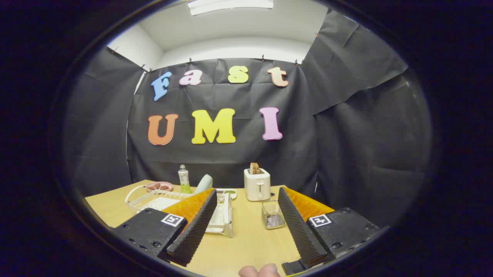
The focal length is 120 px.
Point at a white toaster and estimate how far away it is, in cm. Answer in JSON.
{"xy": [257, 181], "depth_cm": 58.0}
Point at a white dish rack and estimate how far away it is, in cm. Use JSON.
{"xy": [158, 199], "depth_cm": 42.8}
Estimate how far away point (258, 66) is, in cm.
97.8
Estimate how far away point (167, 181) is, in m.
0.802
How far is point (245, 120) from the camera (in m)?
0.945
